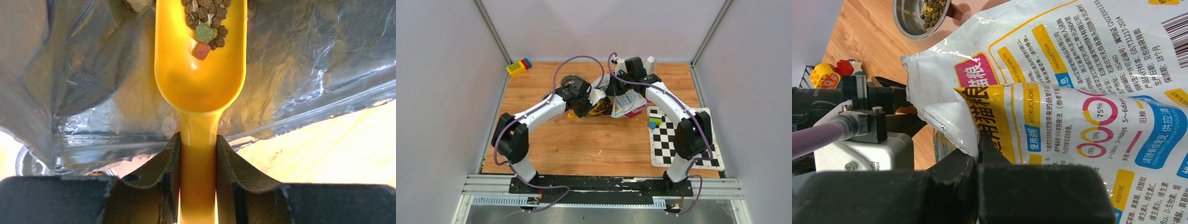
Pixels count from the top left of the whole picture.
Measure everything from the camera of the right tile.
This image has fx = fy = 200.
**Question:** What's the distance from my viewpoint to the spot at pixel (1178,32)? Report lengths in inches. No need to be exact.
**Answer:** 5 inches

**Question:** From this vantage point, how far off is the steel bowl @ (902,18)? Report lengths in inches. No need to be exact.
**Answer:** 15 inches

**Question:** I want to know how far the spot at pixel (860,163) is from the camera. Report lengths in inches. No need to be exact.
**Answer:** 4 inches

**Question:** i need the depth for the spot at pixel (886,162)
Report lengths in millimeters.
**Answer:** 103 millimeters

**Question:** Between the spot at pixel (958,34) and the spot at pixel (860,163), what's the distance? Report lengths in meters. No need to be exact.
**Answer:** 0.11 meters

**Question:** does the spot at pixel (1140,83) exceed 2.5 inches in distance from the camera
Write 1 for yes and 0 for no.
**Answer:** 1

